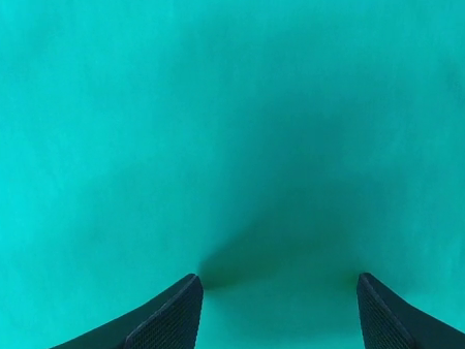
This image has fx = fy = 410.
### Forward gap along the tool axis between gripper tips and the green cloth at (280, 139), in cm? Answer in a sentence.
It's 3.0 cm.

